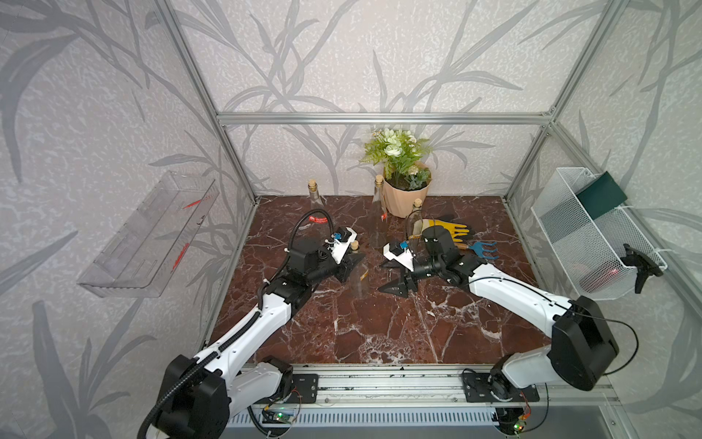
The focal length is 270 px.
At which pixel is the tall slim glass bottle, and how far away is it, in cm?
(378, 218), 95.0 cm
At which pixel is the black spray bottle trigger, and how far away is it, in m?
(646, 266), 0.552 m
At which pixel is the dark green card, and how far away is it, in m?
(602, 194), 0.745 m
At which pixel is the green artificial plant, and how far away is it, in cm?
(401, 153), 96.3 cm
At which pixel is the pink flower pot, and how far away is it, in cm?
(399, 202), 105.7 cm
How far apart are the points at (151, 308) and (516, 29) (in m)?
1.268
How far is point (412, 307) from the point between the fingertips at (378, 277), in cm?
23.9
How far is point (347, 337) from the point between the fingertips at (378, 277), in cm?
24.8
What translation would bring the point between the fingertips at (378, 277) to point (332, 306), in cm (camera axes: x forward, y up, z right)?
15.6, -13.2, -14.8
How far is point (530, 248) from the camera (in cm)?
111.2
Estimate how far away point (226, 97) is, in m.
0.917
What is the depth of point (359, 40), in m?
0.799
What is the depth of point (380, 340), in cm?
83.7
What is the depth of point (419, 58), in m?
0.835
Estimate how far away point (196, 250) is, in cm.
89.4
